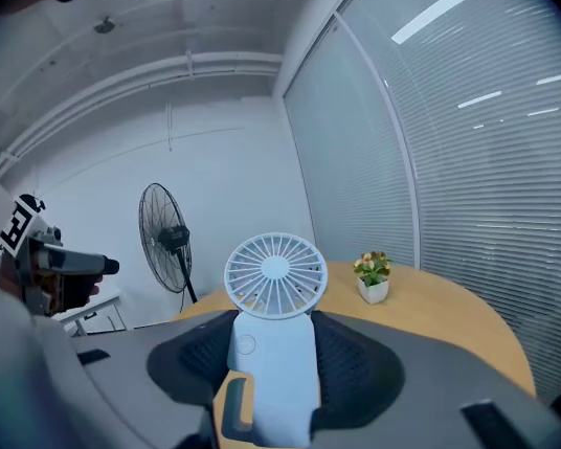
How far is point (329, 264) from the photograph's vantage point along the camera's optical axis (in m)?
0.764

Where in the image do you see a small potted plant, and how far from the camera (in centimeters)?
(371, 274), 38.8 centimeters

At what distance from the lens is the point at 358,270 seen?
448mm

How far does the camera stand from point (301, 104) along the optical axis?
1381 millimetres

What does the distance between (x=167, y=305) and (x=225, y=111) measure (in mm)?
2530

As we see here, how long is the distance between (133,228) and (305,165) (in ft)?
6.745

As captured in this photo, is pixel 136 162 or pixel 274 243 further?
pixel 136 162

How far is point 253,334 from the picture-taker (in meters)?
0.081

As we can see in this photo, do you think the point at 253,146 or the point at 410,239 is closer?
the point at 410,239

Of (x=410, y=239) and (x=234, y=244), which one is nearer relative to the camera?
(x=410, y=239)

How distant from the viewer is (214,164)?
1.704 meters

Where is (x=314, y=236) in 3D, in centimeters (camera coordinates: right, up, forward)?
(38.2, -12.8, 175.3)

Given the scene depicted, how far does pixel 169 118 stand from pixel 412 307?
8.661 ft

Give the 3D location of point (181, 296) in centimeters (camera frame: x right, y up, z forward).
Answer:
(-117.0, -84.6, 157.9)

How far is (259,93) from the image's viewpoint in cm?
188.2

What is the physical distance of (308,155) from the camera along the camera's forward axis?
1.530 meters

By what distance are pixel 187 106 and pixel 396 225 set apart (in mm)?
2554

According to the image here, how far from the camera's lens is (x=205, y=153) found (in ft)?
5.520

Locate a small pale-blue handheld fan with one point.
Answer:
(274, 328)
